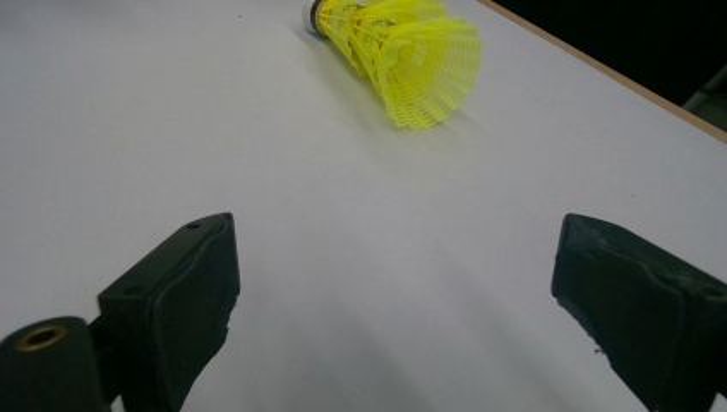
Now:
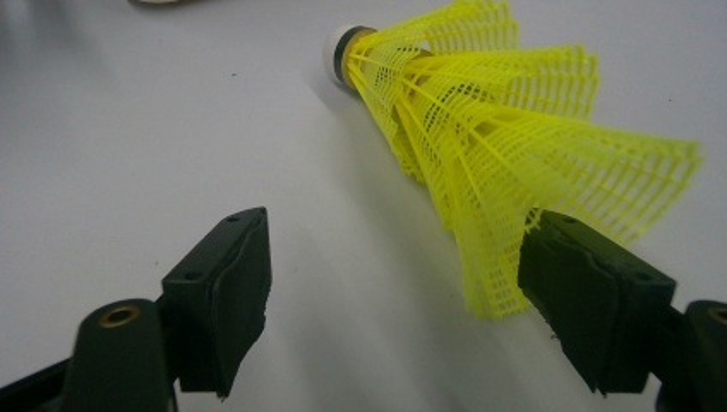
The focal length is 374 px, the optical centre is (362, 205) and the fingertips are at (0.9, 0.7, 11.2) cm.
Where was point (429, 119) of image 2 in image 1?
[365, 42]
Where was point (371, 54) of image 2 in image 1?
[332, 13]
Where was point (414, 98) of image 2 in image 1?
[357, 33]
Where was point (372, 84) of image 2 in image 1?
[336, 30]
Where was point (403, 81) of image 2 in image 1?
[351, 25]
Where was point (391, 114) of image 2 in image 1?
[347, 43]
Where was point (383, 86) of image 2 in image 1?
[341, 30]
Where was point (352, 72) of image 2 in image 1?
[322, 25]
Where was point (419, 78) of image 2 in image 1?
[358, 21]
